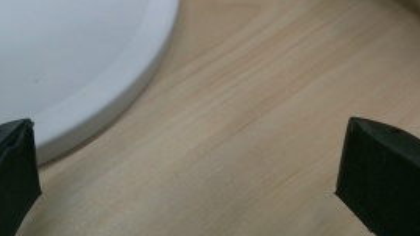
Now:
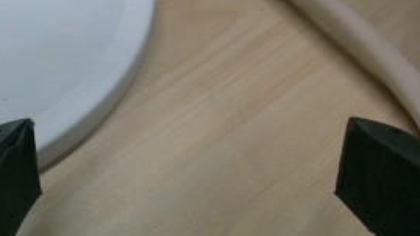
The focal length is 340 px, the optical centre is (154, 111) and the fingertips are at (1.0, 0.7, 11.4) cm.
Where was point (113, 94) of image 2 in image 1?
[139, 81]
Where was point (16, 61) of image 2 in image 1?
[42, 47]
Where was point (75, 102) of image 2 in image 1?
[101, 88]
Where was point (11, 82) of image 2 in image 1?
[38, 66]
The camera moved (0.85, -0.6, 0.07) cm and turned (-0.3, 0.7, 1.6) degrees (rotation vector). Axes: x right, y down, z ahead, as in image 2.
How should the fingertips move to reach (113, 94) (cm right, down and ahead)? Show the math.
In image 1: (139, 81)
Lens distortion: small
Corrected for the turn = (139, 81) rotated by (0.3, -0.7, -1.6) degrees = (134, 80)
Shift in x = 134 - 113 = 21 px
Pixels from centre = 134 - 154 = -20 px
Depth = (focal length * move right - pixels from centre * move ahead) / shift = (340 * 0.85 - (-20) * 0.07) / 21 = (289 - (-1.4)) / 21 = 290.4 / 21 = 13.8 cm
Right of the camera = (x - centre x) * depth / focal length = (113 - 154) * 13.8 / 340 = -1.7 cm
Down from the camera = (y - centre y) * depth / focal length = (94 - 111) * 13.8 / 340 = -0.7 cm
Offset = (right, down, depth) - fingertips = (-1.7, -0.7, 13.8) - (1.0, 0.7, 11.4) = (-2.7, -1.4, 2.4) cm
Between the fingers? no
